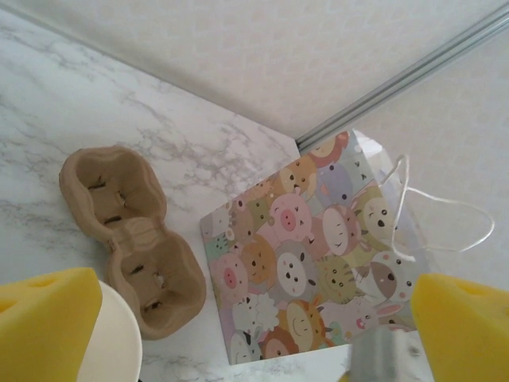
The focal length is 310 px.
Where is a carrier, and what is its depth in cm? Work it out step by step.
Location: (131, 239)
Edge pixels: (88, 148), (183, 325)
Size in the image = √((183 − 88)² + (325 − 148)²) = 201 px
Real size ≈ 21.4 cm
Distance from the camera = focal length × real size / size in the image = 310 × 21.4 / 201 = 33.0 cm
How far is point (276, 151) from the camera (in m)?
0.791
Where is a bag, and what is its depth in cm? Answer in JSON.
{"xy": [318, 263], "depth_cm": 34.4}
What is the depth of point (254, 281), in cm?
40.4
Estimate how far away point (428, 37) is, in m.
0.682
